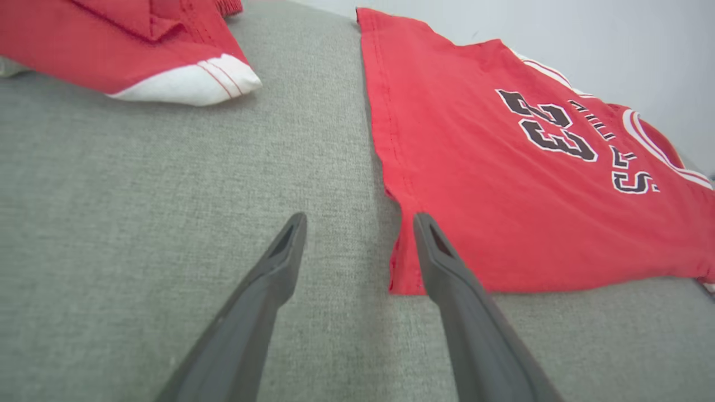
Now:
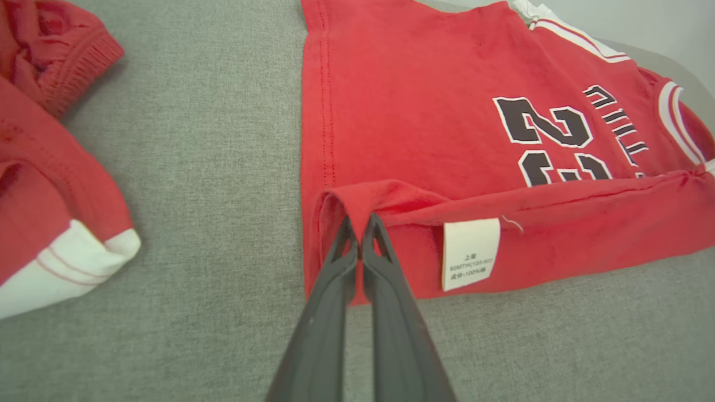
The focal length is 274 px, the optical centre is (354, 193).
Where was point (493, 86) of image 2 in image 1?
[495, 84]
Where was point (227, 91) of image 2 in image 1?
[310, 45]
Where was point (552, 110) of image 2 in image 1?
[539, 105]
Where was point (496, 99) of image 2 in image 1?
[497, 90]
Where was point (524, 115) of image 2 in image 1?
[519, 100]
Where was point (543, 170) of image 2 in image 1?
[537, 130]
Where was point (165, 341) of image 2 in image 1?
[266, 152]
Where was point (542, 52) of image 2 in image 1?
[528, 70]
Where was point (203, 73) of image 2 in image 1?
[293, 35]
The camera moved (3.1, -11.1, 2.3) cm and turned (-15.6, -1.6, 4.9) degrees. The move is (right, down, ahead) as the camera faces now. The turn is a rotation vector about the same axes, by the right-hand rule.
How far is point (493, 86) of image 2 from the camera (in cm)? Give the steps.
In image 1: (495, 84)
Lens distortion: small
Corrected for the turn = (495, 84) rotated by (15.6, 1.6, -4.9) degrees = (516, -34)
Shift in y = -34 - 86 = -120 px
Pixels from centre = -34 - 193 = -227 px
Depth = (focal length × move down - pixels from centre × move ahead) / shift = (274 × (-11.1) - (-227) × 2.3) / (-120) = (-3041.4 - (-522.1)) / (-120) = -2519.3 / (-120) = 21.0 cm
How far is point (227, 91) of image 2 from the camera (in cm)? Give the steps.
In image 1: (310, 45)
Lens distortion: small
Corrected for the turn = (310, 45) rotated by (15.6, 1.6, -4.9) degrees = (290, -65)
Shift in y = -65 - 91 = -156 px
Pixels from centre = -65 - 193 = -258 px
Depth = (focal length × move down - pixels from centre × move ahead) / shift = (274 × (-11.1) - (-258) × 2.3) / (-156) = (-3041.4 - (-593.4)) / (-156) = -2448 / (-156) = 15.7 cm
